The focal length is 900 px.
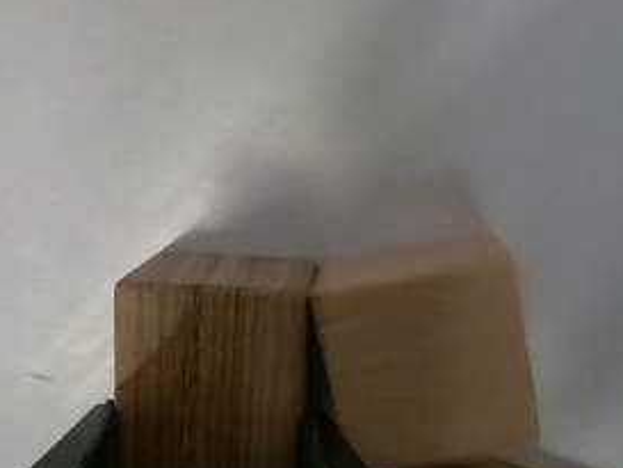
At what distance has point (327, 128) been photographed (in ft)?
0.518

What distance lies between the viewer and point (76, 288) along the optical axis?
16.5 centimetres

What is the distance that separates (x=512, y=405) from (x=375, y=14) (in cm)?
6.8

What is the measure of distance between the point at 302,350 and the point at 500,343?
0.105 feet

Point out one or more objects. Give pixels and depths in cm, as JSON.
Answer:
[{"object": "tan block", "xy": [211, 396], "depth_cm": 13.6}, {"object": "paler block", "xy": [423, 350], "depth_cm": 14.2}]

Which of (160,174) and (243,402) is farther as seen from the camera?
(160,174)

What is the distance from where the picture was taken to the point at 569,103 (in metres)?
0.154

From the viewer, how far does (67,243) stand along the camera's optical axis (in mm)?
164

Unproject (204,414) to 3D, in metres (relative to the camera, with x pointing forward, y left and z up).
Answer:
(0.136, 0.017, -0.028)

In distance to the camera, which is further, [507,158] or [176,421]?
[507,158]

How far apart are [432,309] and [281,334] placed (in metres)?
0.025

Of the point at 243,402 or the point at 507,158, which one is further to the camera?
the point at 507,158

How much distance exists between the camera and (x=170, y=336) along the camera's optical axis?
0.135 meters

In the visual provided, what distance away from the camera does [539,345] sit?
16.0cm

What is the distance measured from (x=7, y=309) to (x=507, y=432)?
0.094 metres

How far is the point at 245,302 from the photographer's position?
134mm

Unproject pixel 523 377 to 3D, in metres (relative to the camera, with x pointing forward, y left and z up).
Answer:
(0.143, -0.034, -0.023)

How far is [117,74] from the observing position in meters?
0.159
